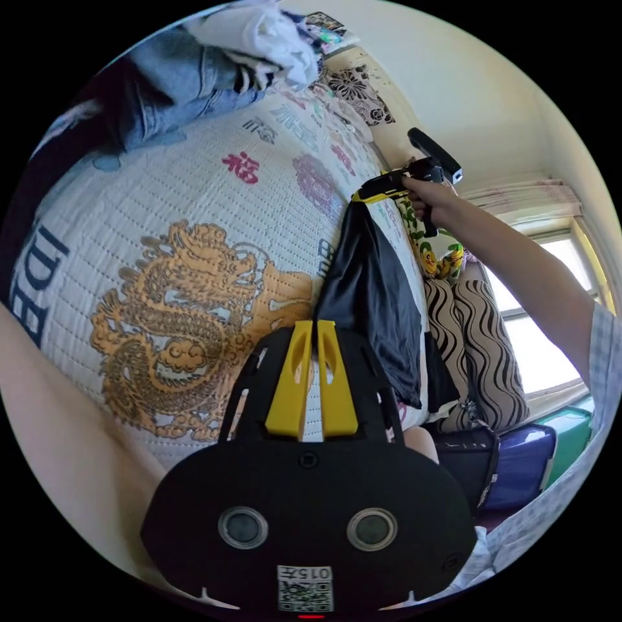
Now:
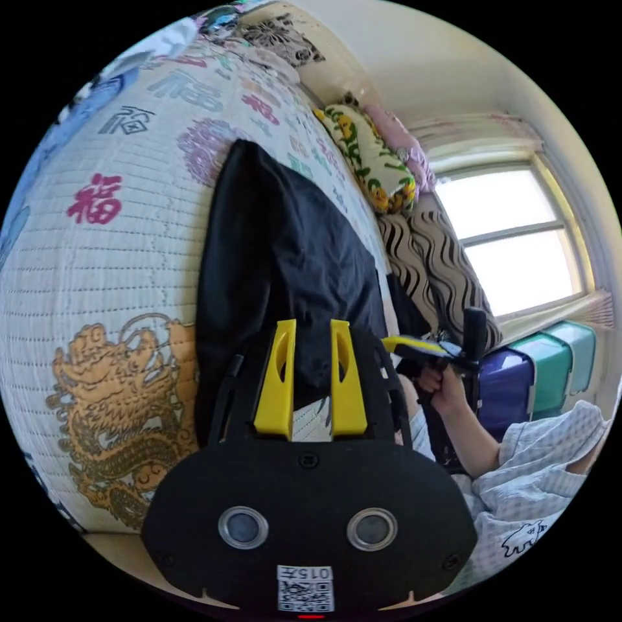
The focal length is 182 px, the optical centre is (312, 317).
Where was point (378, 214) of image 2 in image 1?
[426, 277]
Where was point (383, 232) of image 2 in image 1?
[428, 295]
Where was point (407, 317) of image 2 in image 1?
[438, 378]
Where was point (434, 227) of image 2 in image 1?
[477, 296]
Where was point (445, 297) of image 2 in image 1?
[478, 367]
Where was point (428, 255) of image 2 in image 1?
[468, 323]
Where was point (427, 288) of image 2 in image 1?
[462, 356]
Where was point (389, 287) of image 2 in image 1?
[426, 344]
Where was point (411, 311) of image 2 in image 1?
[443, 374]
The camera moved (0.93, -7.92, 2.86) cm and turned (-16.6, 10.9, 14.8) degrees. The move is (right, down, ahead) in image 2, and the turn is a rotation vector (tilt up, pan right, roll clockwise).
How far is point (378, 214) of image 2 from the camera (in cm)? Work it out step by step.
Match in image 1: (426, 277)
Lens distortion: too large to triangulate
Depth ≈ 104.9 cm
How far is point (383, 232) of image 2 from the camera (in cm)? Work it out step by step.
Match in image 1: (428, 295)
Lens distortion: too large to triangulate
Depth ≈ 100.5 cm
